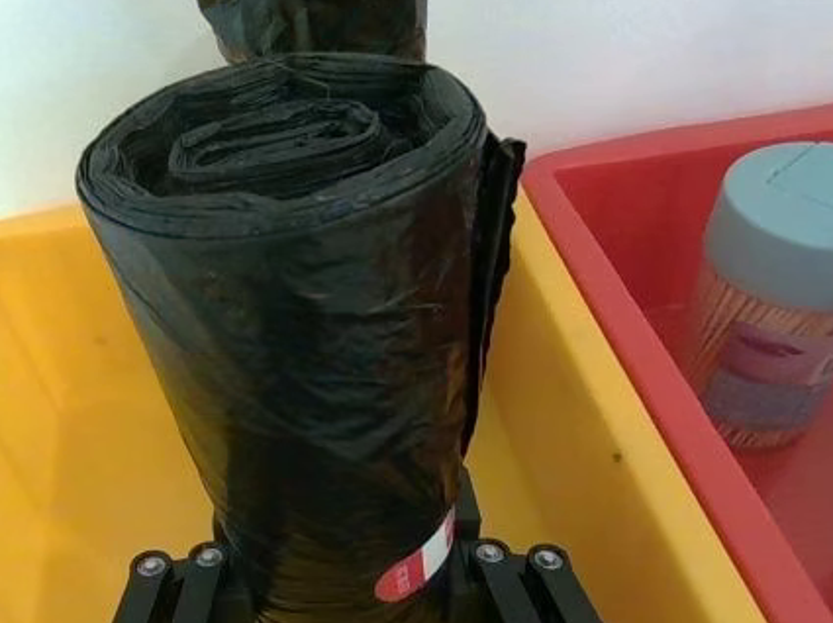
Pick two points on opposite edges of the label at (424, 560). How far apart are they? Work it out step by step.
Actual size: about 1.8 cm
Endpoints: (381, 600), (453, 534)
Size in pixels = sqrt((453 - 381)^2 + (600 - 534)^2) = 98 px
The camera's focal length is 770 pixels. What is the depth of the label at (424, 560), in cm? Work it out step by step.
Depth = focal length * actual size / size in pixels = 770 * 1.8 / 98 = 14.1 cm
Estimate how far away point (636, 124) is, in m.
0.258
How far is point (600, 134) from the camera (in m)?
0.258
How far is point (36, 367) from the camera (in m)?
0.271
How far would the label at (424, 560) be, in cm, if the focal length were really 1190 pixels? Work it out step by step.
Depth = focal length * actual size / size in pixels = 1190 * 1.8 / 98 = 21.9 cm
